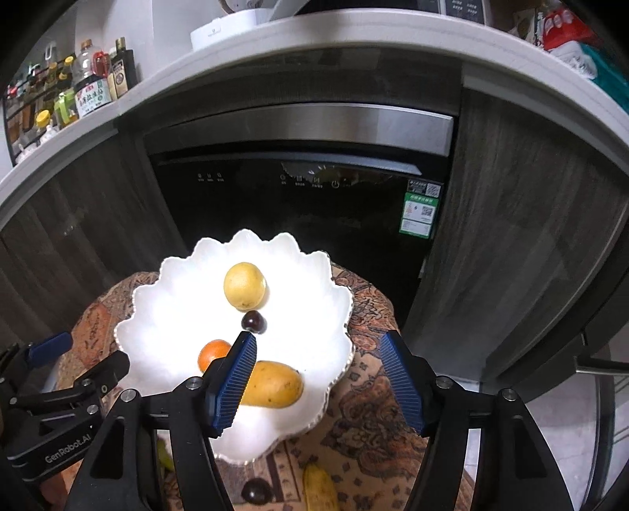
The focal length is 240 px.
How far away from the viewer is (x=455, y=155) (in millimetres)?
228

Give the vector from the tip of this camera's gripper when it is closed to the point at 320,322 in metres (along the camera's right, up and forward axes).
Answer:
(0.003, -0.020, 0.130)

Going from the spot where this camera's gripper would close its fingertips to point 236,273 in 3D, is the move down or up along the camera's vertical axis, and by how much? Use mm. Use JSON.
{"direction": "up", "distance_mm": 33}

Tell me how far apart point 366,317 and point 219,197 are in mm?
350

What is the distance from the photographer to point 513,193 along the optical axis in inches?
8.67

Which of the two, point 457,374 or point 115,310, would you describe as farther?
point 457,374

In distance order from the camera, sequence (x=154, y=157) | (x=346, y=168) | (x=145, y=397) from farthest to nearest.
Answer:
(x=154, y=157) > (x=346, y=168) > (x=145, y=397)

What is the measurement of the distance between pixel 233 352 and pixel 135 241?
59.9 centimetres

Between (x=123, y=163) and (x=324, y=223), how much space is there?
1.644ft

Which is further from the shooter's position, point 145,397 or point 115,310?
point 115,310

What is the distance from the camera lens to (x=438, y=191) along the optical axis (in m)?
0.27

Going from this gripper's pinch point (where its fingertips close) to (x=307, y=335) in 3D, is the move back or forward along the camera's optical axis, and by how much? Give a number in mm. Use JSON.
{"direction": "forward", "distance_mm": 135}

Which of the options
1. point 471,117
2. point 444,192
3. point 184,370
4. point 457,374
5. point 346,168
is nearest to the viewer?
point 471,117

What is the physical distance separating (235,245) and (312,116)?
0.661 ft

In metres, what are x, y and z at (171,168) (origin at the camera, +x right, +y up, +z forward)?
(-0.313, 0.220, 0.417)

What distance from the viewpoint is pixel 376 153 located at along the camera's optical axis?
0.897ft

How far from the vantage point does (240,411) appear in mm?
215

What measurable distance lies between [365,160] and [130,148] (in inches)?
21.22

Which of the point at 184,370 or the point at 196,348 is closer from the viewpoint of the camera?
the point at 184,370

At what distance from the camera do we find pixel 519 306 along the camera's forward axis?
0.33 m

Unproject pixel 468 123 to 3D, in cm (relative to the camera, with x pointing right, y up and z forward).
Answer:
(16.8, 16.5, 19.4)

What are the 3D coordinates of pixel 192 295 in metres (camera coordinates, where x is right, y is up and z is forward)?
(-0.176, -0.035, 0.307)

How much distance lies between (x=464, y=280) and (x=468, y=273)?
16mm

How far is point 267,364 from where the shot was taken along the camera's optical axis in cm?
22.1

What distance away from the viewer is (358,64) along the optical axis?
0.19m

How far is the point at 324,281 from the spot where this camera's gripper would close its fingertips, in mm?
143

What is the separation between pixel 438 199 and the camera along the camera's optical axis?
276mm
